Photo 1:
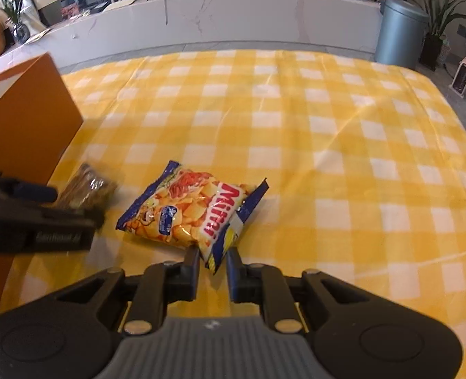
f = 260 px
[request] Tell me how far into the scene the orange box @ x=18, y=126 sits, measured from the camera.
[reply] 18.4 cm
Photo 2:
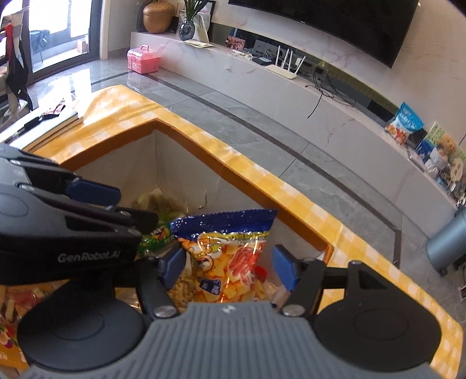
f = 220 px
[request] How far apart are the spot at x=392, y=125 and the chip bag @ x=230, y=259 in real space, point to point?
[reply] 140.3 cm
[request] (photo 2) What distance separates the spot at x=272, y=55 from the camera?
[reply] 122.9 cm
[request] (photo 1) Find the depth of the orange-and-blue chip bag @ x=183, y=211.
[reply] 15.2 cm
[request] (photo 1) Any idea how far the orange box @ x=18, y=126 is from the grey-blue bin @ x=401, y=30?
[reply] 136.9 cm
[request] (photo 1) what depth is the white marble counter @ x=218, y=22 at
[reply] 112.6 cm
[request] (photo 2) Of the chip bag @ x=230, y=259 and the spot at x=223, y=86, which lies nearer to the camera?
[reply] the chip bag @ x=230, y=259
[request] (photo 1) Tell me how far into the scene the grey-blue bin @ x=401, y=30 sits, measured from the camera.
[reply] 82.3 cm
